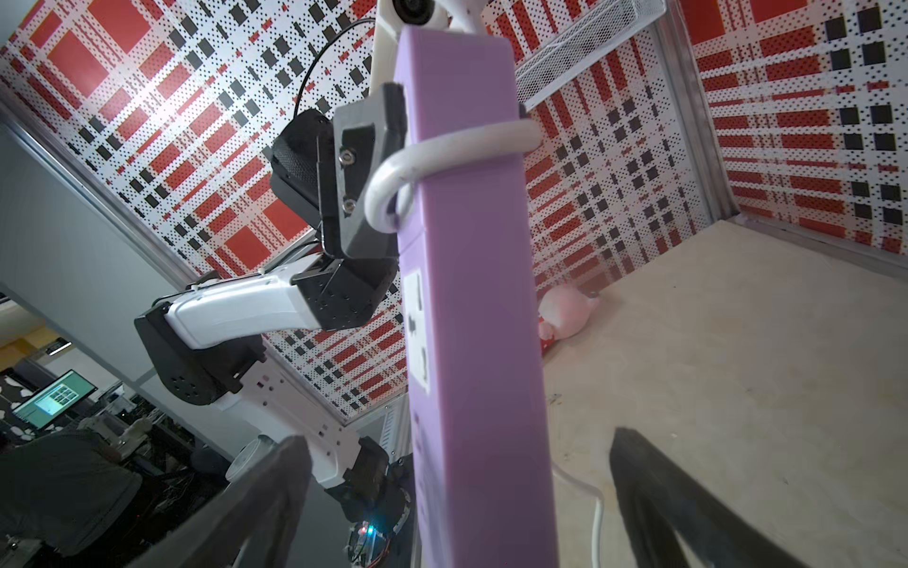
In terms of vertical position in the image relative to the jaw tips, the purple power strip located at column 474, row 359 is further up.
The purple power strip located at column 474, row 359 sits 34 millimetres from the gripper's fingertips.
